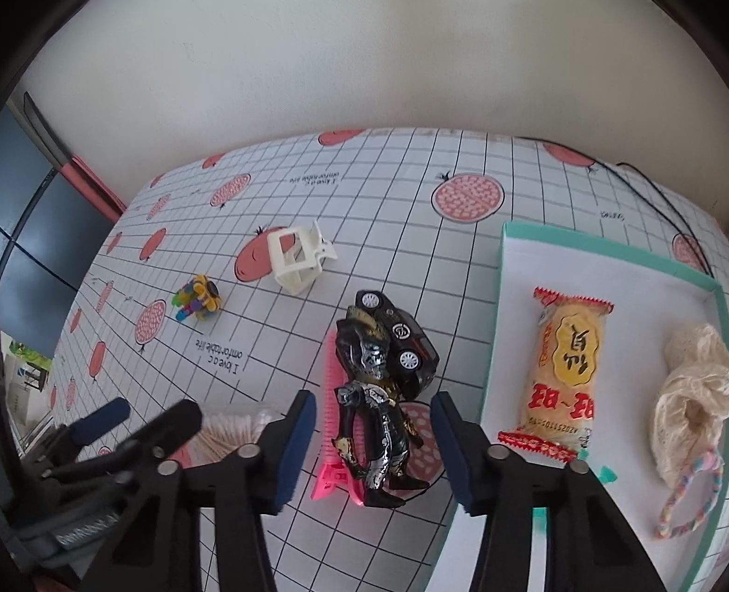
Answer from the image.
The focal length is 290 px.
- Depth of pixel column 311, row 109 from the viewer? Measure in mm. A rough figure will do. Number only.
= 405
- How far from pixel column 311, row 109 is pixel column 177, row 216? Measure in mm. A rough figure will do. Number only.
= 288
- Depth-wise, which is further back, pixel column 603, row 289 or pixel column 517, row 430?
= pixel column 603, row 289
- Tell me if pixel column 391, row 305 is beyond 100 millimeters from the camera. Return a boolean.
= True
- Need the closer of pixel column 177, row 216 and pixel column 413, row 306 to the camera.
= pixel column 413, row 306
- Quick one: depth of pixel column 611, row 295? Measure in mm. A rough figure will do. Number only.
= 150
